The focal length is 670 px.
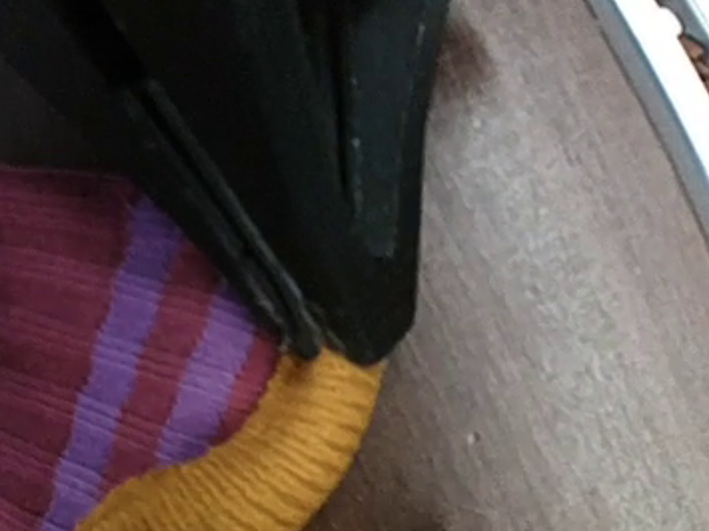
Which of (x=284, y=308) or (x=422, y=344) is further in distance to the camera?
(x=422, y=344)

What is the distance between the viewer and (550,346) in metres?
0.120

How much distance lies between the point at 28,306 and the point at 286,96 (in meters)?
0.078

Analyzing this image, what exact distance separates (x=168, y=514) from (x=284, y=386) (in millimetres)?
28

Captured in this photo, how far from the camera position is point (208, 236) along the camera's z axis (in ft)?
0.298

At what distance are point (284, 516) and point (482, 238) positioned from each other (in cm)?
6.1

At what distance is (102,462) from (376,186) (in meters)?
0.069

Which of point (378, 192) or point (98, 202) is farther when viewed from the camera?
point (98, 202)

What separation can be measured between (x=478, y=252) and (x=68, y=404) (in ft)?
0.266

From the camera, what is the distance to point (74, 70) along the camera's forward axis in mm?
75

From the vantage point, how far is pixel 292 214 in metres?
0.081

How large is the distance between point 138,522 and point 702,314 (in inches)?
4.25

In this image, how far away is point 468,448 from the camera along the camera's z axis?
118mm

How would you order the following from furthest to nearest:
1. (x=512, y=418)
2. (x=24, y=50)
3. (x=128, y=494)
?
(x=512, y=418), (x=128, y=494), (x=24, y=50)

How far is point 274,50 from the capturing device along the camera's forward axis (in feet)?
0.220

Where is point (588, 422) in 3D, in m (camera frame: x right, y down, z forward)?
(0.043, 0.029, 0.117)

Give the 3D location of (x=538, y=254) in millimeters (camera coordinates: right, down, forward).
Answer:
(34, -2, 123)

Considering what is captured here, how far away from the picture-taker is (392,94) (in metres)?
0.097

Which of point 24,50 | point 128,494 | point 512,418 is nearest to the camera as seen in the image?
point 24,50

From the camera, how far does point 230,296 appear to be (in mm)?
117

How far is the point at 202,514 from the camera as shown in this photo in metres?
0.096

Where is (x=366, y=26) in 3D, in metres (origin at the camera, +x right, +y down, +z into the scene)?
(0.002, -0.035, 0.094)

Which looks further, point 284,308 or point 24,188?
point 24,188
